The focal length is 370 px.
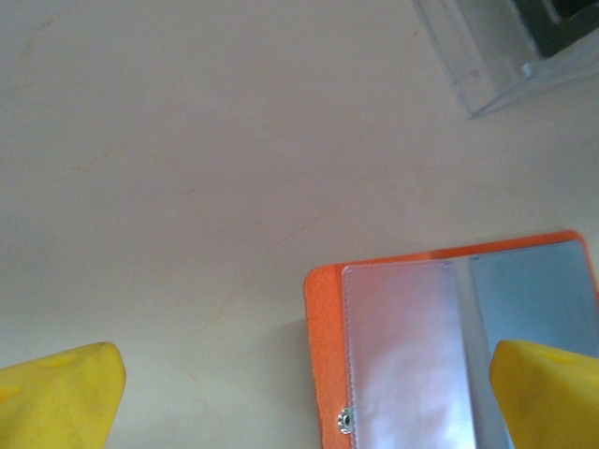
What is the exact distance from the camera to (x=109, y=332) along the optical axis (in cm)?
15.5

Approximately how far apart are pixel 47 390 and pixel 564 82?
24.0 centimetres

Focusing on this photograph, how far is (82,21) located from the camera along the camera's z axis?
17.5 cm

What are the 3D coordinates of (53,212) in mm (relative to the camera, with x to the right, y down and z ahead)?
(-109, -5, 161)

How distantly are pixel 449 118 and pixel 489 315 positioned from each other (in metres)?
0.094

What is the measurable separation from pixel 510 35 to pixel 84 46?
211mm

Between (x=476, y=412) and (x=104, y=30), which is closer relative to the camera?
(x=476, y=412)

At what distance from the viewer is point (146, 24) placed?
0.580ft

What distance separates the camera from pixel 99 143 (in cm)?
16.7

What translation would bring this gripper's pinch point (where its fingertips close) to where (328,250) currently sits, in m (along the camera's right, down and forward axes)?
(0.011, -0.023, 0.072)

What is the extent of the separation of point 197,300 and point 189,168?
5.9 centimetres

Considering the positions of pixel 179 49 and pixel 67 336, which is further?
pixel 179 49

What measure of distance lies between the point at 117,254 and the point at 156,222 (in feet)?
0.071

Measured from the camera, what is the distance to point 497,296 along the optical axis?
158 millimetres

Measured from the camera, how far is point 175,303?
0.158 metres

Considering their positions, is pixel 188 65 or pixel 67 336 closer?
pixel 67 336

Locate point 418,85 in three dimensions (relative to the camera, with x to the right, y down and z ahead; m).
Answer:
(0.058, -0.068, 0.180)

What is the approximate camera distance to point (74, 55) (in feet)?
0.565

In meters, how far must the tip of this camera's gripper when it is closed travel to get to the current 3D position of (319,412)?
0.065

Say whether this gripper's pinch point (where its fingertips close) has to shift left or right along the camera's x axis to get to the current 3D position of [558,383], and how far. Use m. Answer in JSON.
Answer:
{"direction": "right", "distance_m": 0.048}

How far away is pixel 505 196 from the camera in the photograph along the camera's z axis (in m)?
0.174

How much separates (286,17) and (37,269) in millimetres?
164

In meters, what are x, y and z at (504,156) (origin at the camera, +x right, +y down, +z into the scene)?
(0.099, -0.033, 0.177)

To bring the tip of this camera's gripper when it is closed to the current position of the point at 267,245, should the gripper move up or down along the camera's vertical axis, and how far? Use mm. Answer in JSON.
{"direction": "up", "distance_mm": 25}

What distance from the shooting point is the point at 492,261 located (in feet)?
0.529
